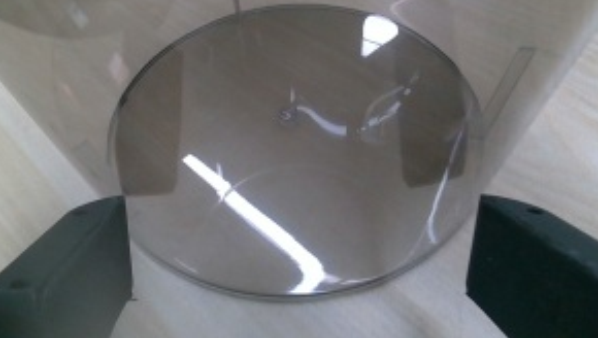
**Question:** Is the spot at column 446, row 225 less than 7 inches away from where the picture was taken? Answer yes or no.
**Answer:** yes

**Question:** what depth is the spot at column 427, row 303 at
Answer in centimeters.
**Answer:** 12.9 centimeters

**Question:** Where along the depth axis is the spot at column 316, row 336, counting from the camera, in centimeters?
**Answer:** 12.4 centimeters

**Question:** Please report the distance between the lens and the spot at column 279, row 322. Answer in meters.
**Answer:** 0.126 meters

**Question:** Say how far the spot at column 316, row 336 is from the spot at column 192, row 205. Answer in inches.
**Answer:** 2.2 inches

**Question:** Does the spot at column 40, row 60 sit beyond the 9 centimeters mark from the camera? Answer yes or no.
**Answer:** yes

